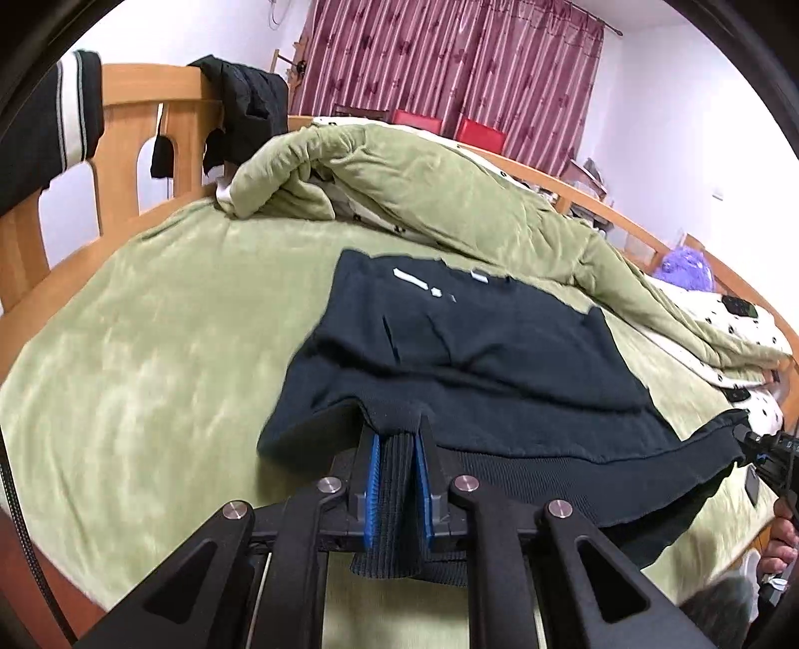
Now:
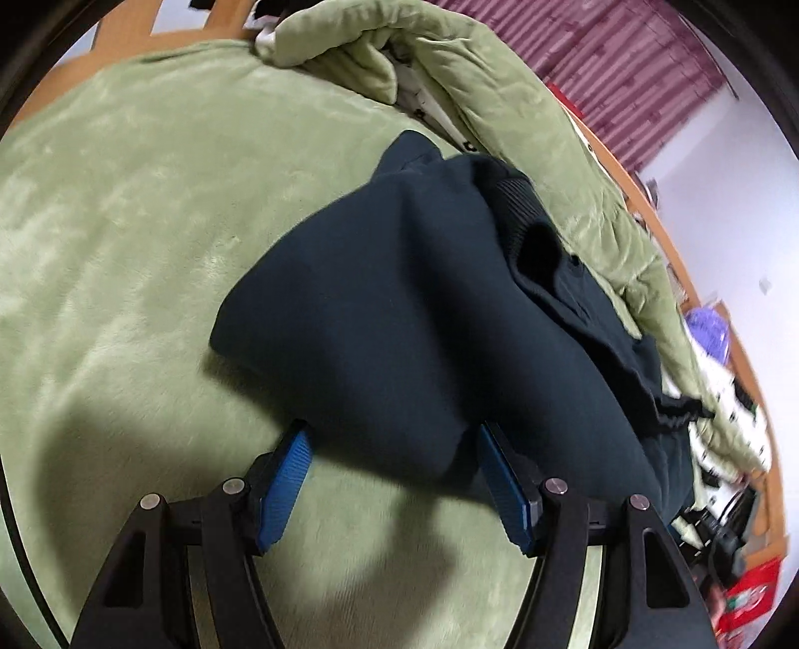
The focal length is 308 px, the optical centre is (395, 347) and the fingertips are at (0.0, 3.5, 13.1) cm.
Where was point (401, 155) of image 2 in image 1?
[344, 272]
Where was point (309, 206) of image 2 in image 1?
[303, 329]
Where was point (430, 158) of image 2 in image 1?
[363, 265]
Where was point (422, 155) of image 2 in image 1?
[357, 264]
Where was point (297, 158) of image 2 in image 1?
[285, 297]
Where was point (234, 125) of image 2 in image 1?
[237, 284]
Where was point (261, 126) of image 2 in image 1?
[254, 279]
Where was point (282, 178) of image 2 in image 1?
[281, 314]
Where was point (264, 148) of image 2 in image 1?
[263, 296]
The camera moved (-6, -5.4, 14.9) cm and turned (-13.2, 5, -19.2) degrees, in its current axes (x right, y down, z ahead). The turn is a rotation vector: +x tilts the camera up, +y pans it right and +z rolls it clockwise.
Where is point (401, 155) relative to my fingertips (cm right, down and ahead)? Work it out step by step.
Match in image 1: (344, 272)
Lens distortion: large, but it has little effect on this depth
Without the rotation = (344, 272) rotated by (13.2, -5, 19.2) degrees = (354, 171)
Shift in x = 354 - 401 = -47 px
Pixels from centre = 354 - 395 = -41 px
Depth = (focal length · move right - pixels from centre · move ahead) / shift = (308 · (-6) - (-41) · 14.9) / (-47) = (-1848 - (-610.9)) / (-47) = -1237.1 / (-47) = 26.3 cm
Right of the camera ≈ 0.6 cm
Down from the camera ≈ -19.1 cm
From the fingertips = (right, down, depth) - fingertips = (0.6, -19.1, 26.3) - (0.0, 3.5, 13.1) = (0.6, -22.6, 13.2) cm
Between the fingers? no
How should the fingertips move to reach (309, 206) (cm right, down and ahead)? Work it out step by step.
Match in image 1: (303, 329)
Lens distortion: too large to triangulate
Depth ≈ 17.3 cm
Right of the camera ≈ -5.3 cm
Down from the camera ≈ -8.8 cm
From the fingertips = (right, down, depth) - fingertips = (-5.3, -8.8, 17.3) - (0.0, 3.5, 13.1) = (-5.3, -12.3, 4.2) cm
Between the fingers? no
